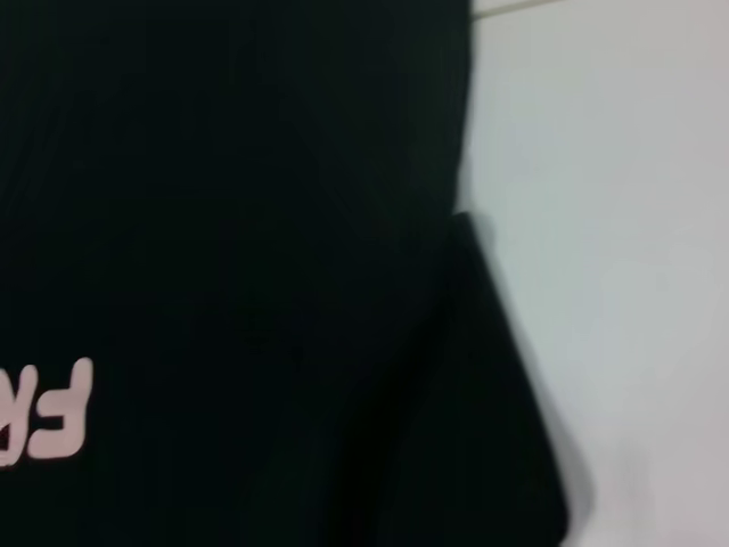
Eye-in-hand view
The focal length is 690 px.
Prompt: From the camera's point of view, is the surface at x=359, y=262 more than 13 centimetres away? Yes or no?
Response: Yes.

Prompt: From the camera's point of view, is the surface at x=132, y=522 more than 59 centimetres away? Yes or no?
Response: No.

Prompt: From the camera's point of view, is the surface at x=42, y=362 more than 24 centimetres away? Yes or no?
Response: Yes.

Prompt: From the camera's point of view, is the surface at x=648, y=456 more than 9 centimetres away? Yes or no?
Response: Yes.

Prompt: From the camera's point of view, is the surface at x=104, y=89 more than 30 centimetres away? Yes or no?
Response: Yes.

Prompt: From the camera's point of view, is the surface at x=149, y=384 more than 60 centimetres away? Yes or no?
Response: No.

